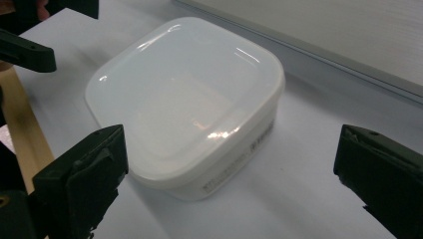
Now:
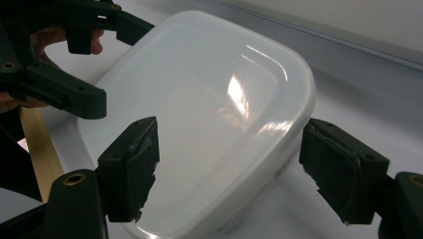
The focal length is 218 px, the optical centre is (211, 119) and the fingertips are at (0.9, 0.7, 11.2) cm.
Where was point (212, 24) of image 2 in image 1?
[207, 27]
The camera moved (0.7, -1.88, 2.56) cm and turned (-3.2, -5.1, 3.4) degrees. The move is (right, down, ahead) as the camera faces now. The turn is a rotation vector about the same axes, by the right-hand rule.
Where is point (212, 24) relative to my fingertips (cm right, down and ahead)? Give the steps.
In image 1: (207, 27)
Lens distortion: small, but there's too little parallax to triangulate reliably
Depth by eye ≈ 13.7 cm
Right of the camera = (x - centre x) × depth / focal length = (212 - 211) × 13.7 / 218 = 0.1 cm
Down from the camera = (y - centre y) × depth / focal length = (24 - 119) × 13.7 / 218 = -6.0 cm
From the fingertips = (right, down, depth) - fingertips = (0.1, -6.0, 13.7) - (0.9, 0.7, 11.2) = (-0.8, -6.7, 2.5) cm
Would closing now pinch that exact spot? no
